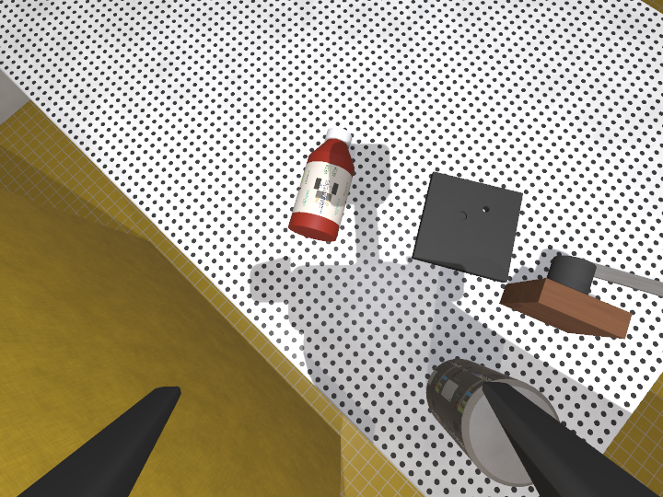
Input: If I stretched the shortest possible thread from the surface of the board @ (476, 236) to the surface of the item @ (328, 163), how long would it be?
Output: Approx. 9.0 centimeters.
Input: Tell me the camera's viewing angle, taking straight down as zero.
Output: Approx. 11°.
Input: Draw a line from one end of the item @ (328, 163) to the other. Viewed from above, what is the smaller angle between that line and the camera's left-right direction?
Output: Approx. 76°.
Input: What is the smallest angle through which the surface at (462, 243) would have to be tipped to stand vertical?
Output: Approx. 90°.
